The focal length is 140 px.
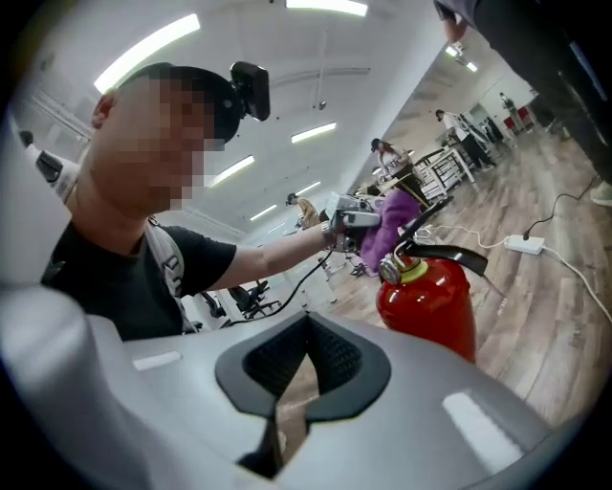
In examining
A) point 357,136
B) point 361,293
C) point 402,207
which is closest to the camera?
point 402,207

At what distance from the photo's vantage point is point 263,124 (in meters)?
2.837

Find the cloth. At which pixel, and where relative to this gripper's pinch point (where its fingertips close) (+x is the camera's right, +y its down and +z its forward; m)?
[388, 230], offset (0.145, -0.071, 0.128)

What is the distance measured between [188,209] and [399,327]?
4169 mm

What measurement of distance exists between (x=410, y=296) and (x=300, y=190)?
645.4 cm

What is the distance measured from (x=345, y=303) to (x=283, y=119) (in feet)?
13.389

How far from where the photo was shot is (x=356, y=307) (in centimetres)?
95.1

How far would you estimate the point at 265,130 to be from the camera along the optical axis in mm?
3032

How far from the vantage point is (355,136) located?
13.809 ft

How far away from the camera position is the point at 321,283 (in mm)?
1296

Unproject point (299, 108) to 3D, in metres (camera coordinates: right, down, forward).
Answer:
(-0.243, -3.223, 2.814)

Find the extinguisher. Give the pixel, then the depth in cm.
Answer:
(432, 299), 12.8 cm

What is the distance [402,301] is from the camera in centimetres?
15.1

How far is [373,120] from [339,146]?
1638 mm

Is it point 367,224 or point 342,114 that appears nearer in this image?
point 367,224

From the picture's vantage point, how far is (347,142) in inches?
175.38

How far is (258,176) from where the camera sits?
4.614m

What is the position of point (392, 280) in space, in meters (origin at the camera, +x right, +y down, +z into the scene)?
(0.102, 0.050, 0.161)

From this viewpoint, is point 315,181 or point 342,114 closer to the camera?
point 342,114
